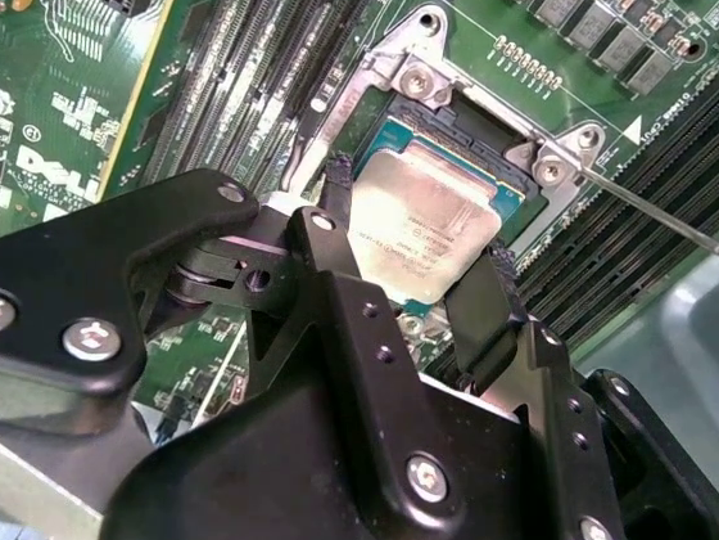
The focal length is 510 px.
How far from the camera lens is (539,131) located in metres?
0.142

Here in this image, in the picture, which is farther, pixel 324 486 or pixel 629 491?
pixel 629 491

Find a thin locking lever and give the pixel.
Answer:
(681, 224)

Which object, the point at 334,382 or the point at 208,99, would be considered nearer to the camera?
the point at 334,382

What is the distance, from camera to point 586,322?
7.09 inches

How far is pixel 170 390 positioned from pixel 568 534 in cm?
18.7

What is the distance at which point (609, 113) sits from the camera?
13.9cm

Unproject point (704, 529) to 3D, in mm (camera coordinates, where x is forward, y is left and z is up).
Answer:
(81, -56, -42)

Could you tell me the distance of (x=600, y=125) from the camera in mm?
141

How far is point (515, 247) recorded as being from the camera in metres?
0.164

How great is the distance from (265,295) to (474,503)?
5.8cm

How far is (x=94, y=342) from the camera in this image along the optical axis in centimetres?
6.2

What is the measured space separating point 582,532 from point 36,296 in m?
0.076

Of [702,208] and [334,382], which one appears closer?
[334,382]

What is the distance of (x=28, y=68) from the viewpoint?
14.1cm

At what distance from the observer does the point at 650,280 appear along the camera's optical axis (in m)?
0.168

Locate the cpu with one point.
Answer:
(426, 235)

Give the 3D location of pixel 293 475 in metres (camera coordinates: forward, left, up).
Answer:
(0.061, 0.008, -0.025)

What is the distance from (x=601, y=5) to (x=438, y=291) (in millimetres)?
86
